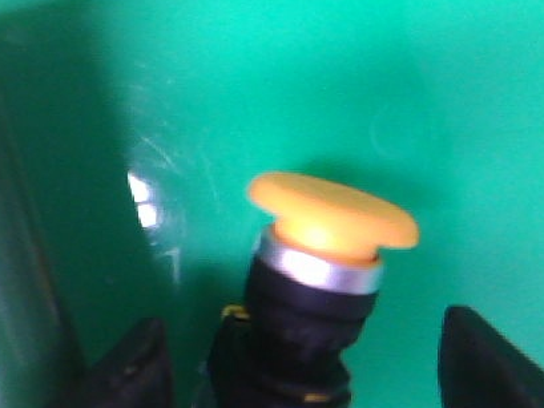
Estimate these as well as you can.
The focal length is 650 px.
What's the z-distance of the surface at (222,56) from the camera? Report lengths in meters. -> I'd estimate 0.137 meters.
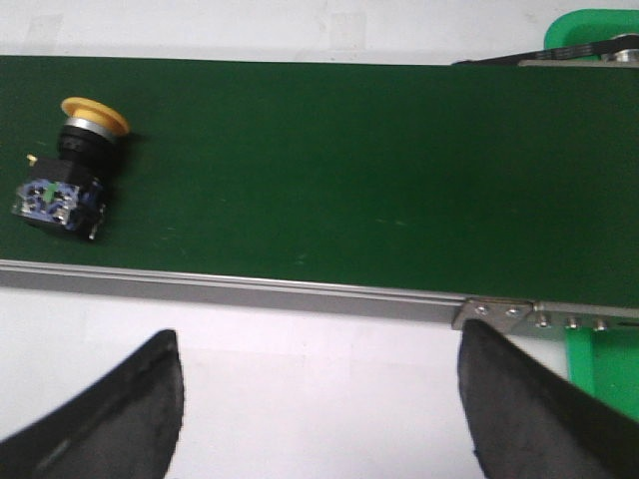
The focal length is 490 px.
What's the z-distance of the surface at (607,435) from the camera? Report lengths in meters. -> I'd estimate 0.069 meters.
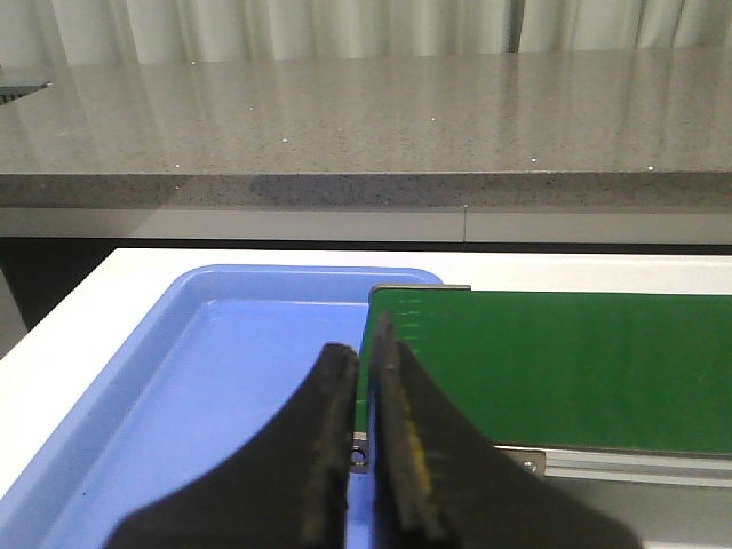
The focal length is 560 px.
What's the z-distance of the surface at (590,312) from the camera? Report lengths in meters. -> I'd estimate 0.403 meters.
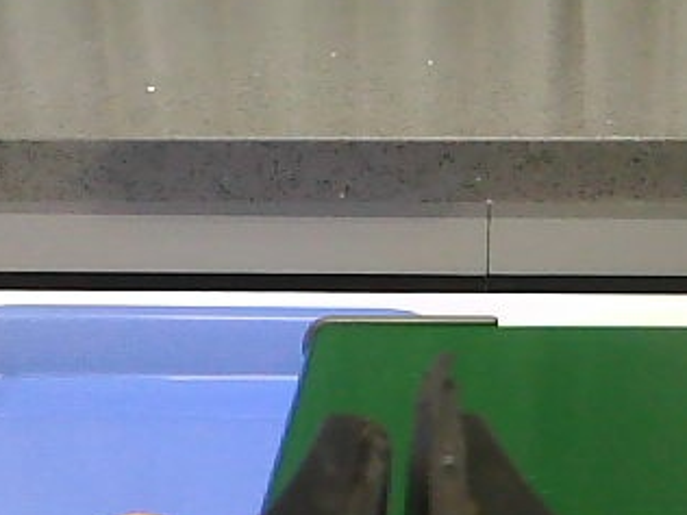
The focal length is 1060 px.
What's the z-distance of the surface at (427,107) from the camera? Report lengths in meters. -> I'd estimate 0.654 meters.
